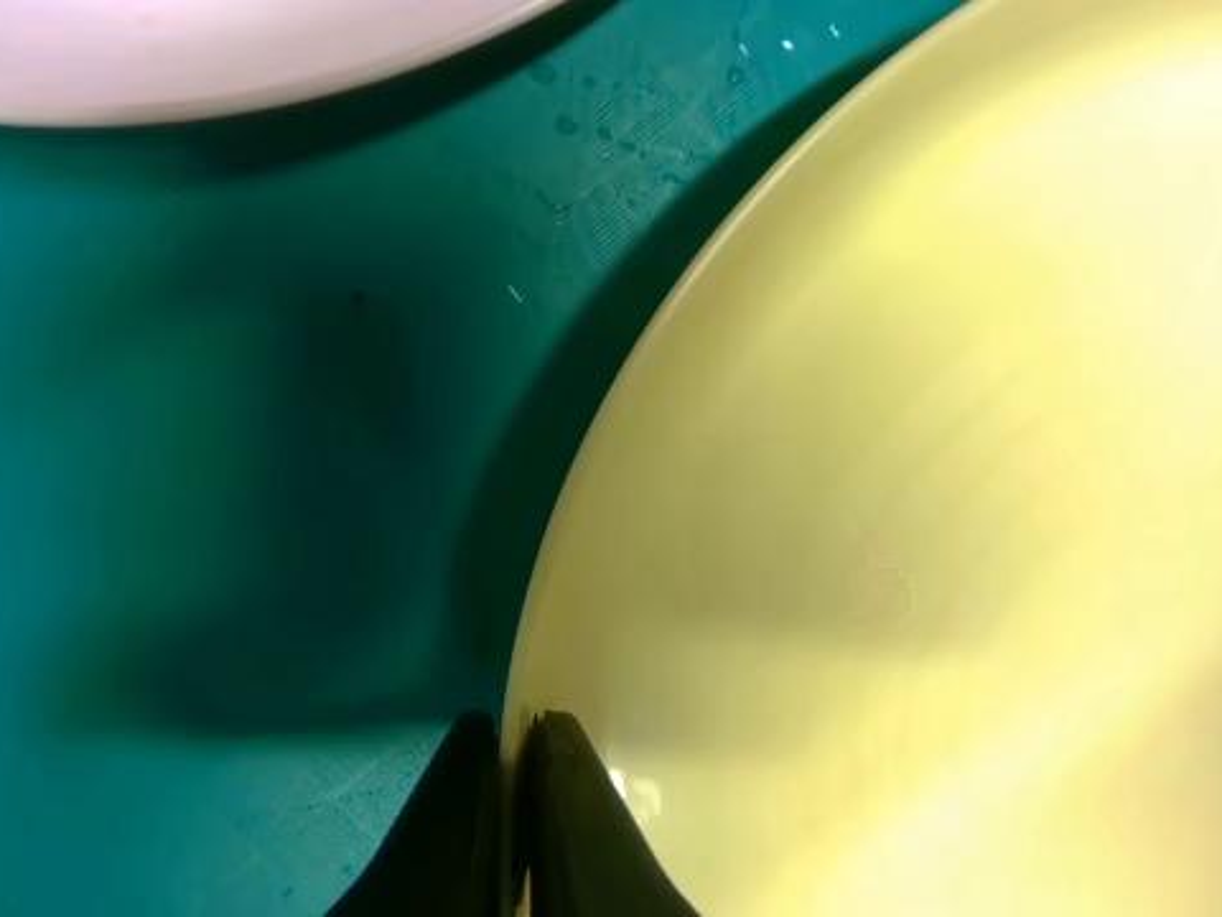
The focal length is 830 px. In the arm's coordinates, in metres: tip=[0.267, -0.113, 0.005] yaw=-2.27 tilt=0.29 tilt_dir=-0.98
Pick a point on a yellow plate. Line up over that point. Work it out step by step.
Yellow plate: pixel (971, 510)
Where the gripper would land: (503, 713)
Offset right in the image ≈ 0.060 m
Offset up in the image ≈ 0.025 m
Image right, in the arm's axes = (cos(yaw), sin(yaw)) = (cos(-2.27), sin(-2.27)) = (-0.644, -0.765)
Image up, in the arm's axes = (-sin(yaw), cos(yaw)) = (0.765, -0.644)
Move = offset right × image right + offset up × image up = 0.060 × (-0.644, -0.765) + 0.025 × (0.765, -0.644) = (-0.020, -0.062) m
Target = tip + move = (0.267, -0.113) + (-0.020, -0.062) = (0.247, -0.175) m
Distance to move = √((-0.020)² + (-0.062)²) = 0.065 m
Lined up before the move (within 0.02 m)? 0.065 ≥ 0.02, so no
